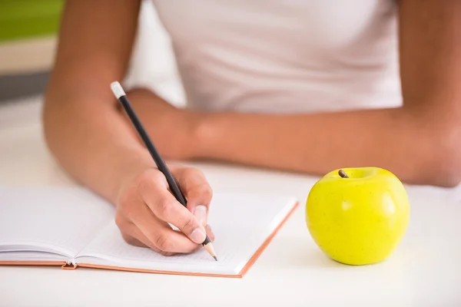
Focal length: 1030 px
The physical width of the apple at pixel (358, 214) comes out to 3.1in.
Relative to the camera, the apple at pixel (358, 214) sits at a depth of 29.9in.
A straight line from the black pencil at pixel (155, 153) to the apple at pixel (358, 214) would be 6.8in long.
